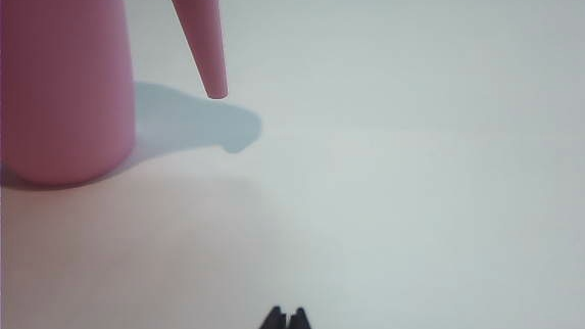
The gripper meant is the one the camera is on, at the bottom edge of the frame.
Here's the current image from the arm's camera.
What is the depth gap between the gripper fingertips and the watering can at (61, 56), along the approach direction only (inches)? 7.2 in
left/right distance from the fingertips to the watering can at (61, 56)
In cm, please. left 14.6 cm
